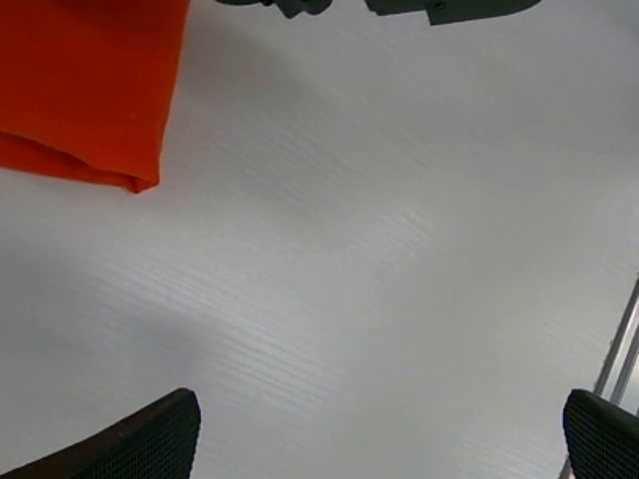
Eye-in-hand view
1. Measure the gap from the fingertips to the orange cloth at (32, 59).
I'd put it at 20.5 cm.
